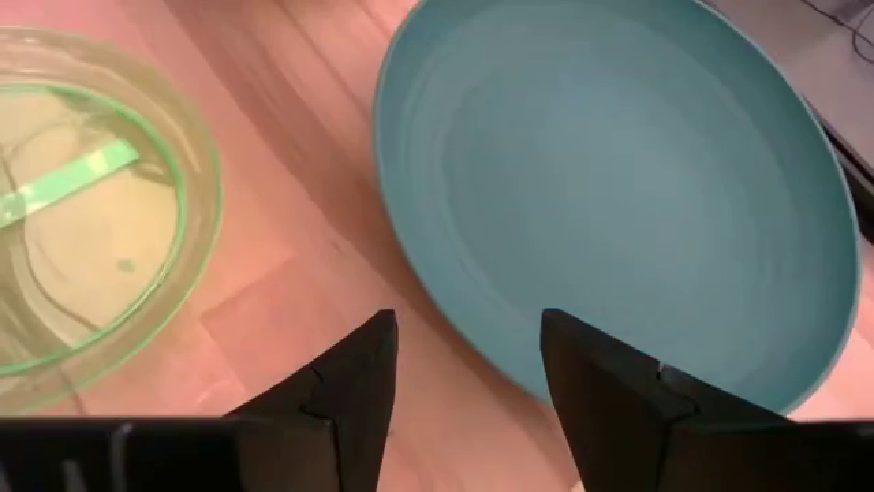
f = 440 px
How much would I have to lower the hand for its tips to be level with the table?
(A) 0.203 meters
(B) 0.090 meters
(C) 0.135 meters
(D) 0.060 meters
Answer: B
